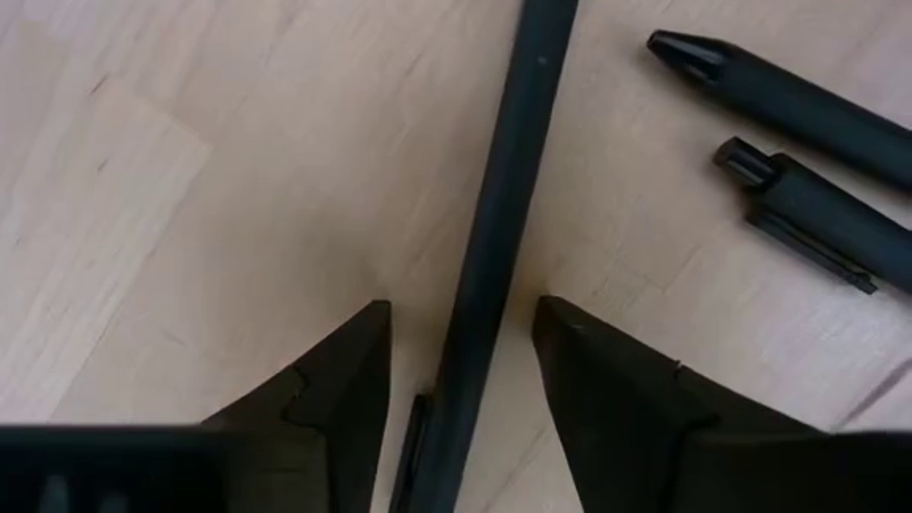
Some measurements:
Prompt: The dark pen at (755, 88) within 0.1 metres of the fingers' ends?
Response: yes

